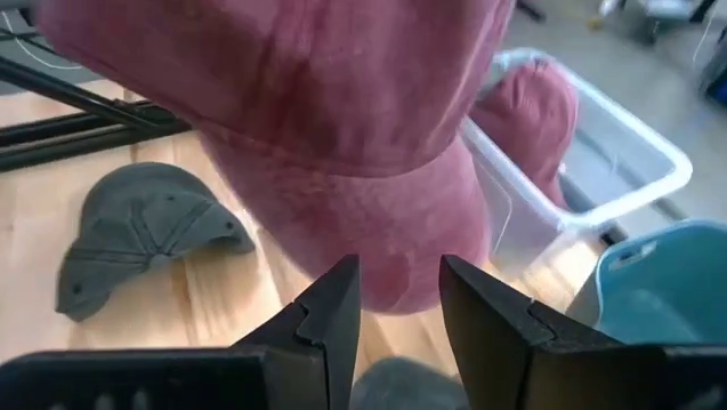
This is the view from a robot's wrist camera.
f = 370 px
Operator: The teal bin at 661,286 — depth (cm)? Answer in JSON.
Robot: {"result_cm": 41.6}
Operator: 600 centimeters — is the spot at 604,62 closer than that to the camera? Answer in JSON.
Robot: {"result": true}
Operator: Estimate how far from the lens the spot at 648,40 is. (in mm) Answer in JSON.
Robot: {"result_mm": 2668}
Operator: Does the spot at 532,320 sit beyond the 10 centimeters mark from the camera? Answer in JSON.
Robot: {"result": false}
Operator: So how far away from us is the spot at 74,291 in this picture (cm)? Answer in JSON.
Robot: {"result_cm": 34.6}
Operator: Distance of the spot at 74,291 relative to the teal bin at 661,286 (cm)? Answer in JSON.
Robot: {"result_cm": 61.9}
